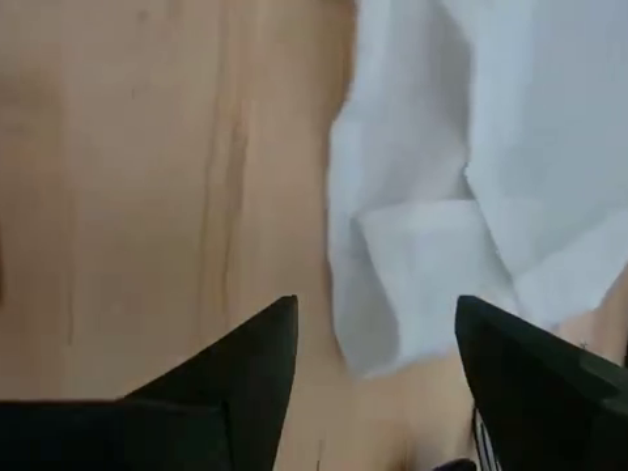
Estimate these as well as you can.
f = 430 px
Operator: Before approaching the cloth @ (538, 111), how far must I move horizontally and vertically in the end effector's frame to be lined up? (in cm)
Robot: 9.2 right, then 4.0 up
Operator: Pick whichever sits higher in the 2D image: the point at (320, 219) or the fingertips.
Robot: the point at (320, 219)
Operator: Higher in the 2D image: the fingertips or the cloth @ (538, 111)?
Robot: the cloth @ (538, 111)
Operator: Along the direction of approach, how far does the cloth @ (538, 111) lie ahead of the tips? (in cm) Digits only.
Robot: 12.8
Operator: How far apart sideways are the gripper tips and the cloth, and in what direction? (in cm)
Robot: 9.2 right
